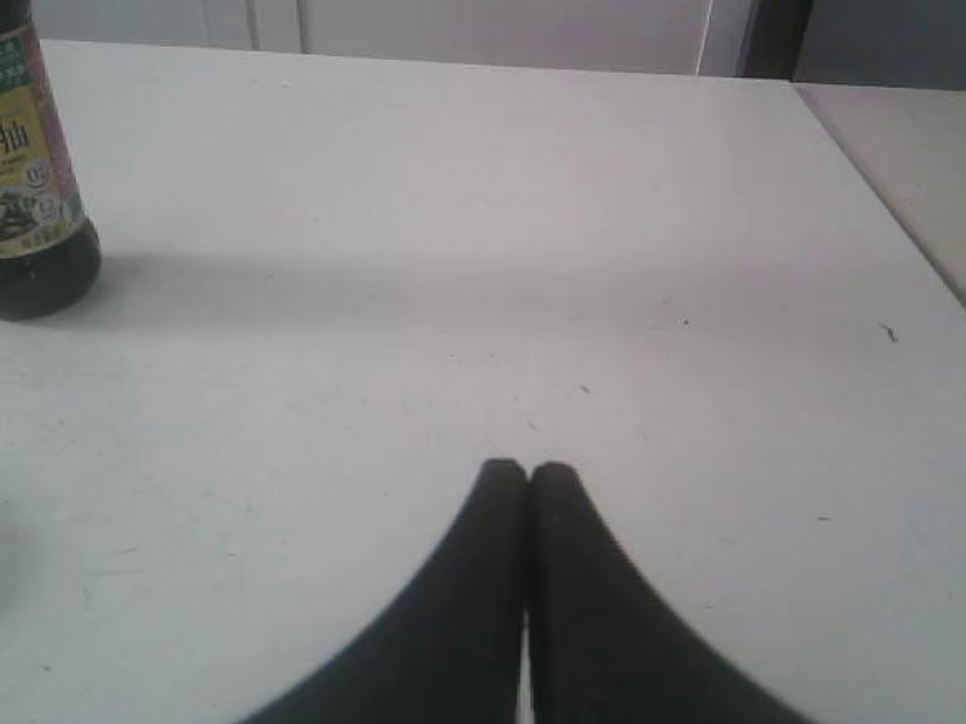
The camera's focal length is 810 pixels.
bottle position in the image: (37, 193)
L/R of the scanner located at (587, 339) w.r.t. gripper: Scanner not visible.
